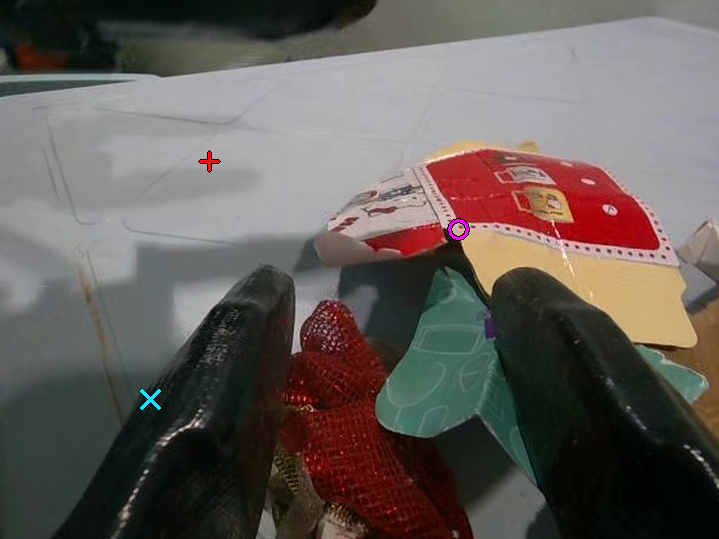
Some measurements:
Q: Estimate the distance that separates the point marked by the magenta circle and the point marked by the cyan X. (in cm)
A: 10.6 centimeters
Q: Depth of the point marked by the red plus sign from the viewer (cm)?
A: 24.9 centimeters
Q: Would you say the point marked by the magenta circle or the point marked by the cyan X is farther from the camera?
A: the point marked by the magenta circle
